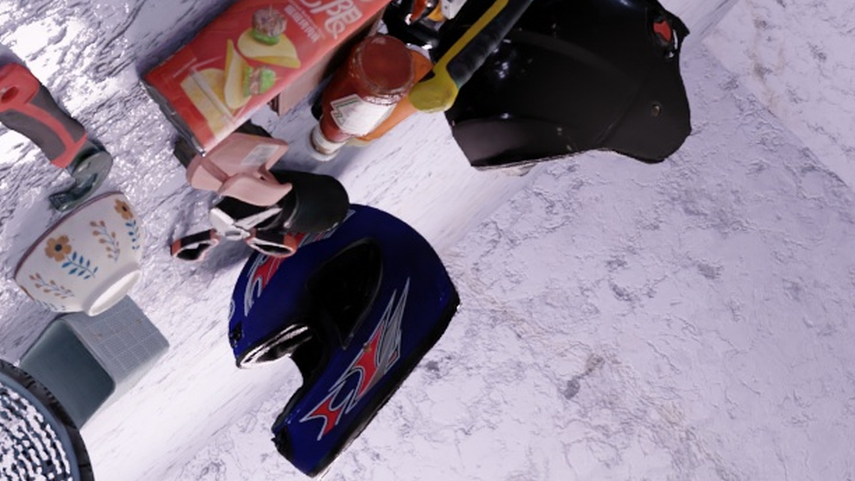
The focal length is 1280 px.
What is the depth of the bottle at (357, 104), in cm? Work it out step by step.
Edges: (403, 42), (316, 159)
Actual span across the line of sight ≈ 12.8 cm
Span in pixels = √((403 - 316)² + (159 - 42)²) = 146 px
Distance from the camera = focal length · actual span / span in pixels = 1280 · 12.8 / 146 = 112.2 cm
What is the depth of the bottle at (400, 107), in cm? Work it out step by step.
Edges: (420, 49), (357, 147)
Actual span across the line of sight ≈ 12.0 cm
Span in pixels = √((420 - 357)² + (147 - 49)²) = 117 px
Distance from the camera = focal length · actual span / span in pixels = 1280 · 12.0 / 117 = 131.3 cm
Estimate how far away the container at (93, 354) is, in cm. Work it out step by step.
Edges: (51, 392), (139, 307)
Actual span across the line of sight ≈ 12.1 cm
Span in pixels = √((139 - 51)² + (392 - 307)²) = 122 px
Distance from the camera = focal length · actual span / span in pixels = 1280 · 12.1 / 122 = 127.0 cm
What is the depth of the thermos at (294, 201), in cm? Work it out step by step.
Edges: (216, 201), (349, 208)
Actual span across the line of sight ≈ 14.0 cm
Span in pixels = √((349 - 216)² + (208 - 201)²) = 133 px
Distance from the camera = focal length · actual span / span in pixels = 1280 · 14.0 / 133 = 134.7 cm
